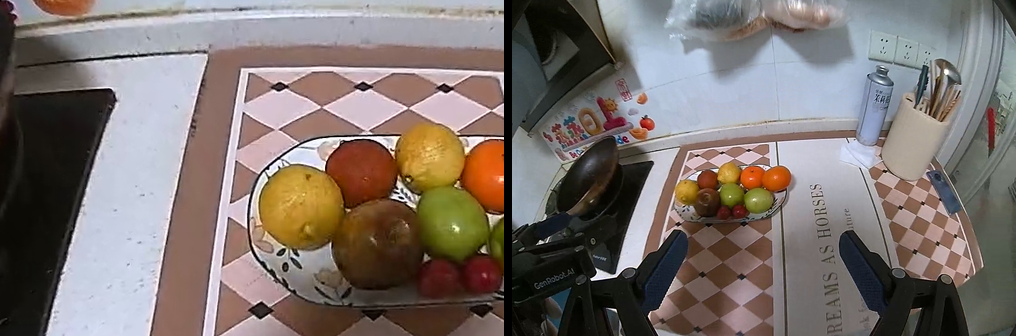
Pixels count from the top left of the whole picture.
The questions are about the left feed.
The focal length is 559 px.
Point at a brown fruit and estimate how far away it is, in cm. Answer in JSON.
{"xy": [376, 244], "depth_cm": 37.1}
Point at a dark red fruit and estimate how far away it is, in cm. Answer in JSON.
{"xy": [362, 172], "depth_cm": 42.1}
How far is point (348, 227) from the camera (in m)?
0.38
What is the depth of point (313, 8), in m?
0.56
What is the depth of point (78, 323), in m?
0.41
